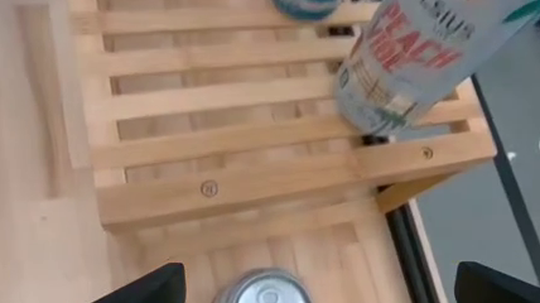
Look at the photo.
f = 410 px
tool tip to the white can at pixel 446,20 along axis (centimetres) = 8.1
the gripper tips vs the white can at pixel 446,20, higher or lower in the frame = lower
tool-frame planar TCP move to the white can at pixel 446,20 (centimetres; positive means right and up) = (5.2, 6.8)
